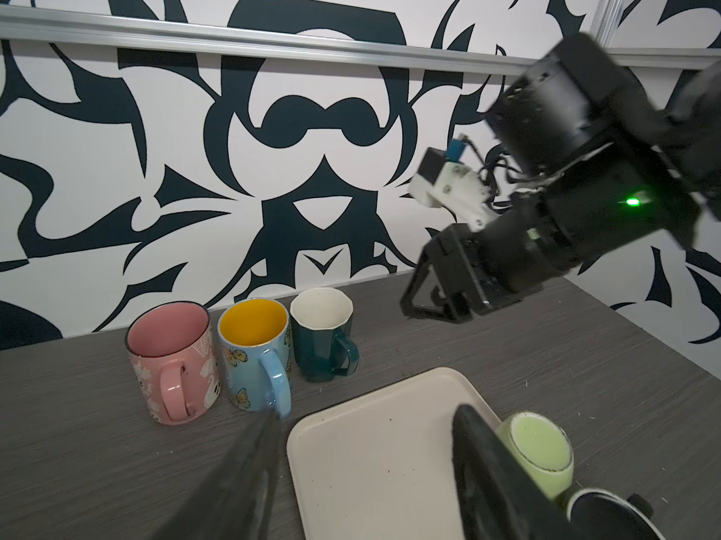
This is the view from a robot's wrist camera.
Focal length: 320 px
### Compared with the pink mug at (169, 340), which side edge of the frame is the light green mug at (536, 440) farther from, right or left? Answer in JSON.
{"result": "left"}

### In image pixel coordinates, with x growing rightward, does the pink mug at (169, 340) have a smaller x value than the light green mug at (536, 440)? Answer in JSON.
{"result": "yes"}

